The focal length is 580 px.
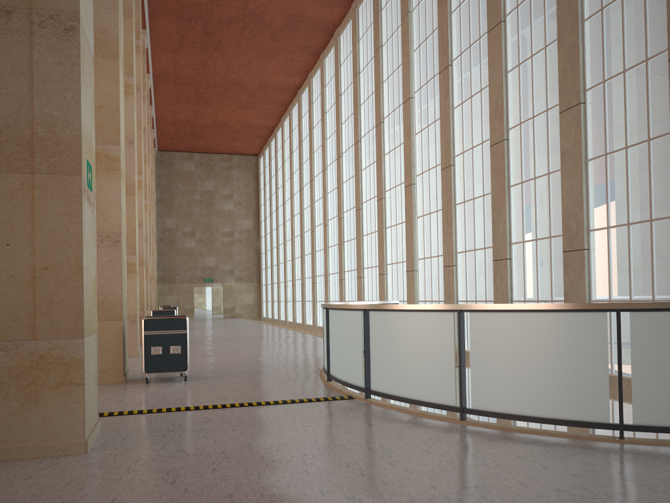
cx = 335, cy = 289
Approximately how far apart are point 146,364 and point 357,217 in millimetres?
18516

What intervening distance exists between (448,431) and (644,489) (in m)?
2.88

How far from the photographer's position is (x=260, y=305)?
204ft

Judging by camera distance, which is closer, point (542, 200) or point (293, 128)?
point (542, 200)

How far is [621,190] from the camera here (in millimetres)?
12857

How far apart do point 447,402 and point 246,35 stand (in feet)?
101

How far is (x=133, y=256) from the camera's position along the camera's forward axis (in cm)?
2000

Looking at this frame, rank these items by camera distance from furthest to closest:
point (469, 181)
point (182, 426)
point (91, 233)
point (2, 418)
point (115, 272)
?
1. point (469, 181)
2. point (115, 272)
3. point (182, 426)
4. point (91, 233)
5. point (2, 418)

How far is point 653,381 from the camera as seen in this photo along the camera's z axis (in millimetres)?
7292

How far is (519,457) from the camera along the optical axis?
6750mm

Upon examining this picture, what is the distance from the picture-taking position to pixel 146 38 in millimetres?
33157

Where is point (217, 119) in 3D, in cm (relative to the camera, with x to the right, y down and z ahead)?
(-1004, -1451, 4948)

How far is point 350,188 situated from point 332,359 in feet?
66.9

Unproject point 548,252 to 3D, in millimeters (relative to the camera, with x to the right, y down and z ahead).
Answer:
(5658, -979, 15335)

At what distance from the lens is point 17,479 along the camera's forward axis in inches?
248

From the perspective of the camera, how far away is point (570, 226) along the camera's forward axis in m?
14.3

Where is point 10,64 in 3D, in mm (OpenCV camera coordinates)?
(-4020, -2787, 7180)

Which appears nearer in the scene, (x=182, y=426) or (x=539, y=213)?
(x=182, y=426)

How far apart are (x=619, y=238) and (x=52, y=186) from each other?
11.4 m

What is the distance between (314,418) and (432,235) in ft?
46.2

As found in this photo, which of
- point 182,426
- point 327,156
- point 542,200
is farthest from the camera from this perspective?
point 327,156

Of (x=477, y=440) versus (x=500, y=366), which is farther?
(x=500, y=366)

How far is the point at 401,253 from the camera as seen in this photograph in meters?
25.0
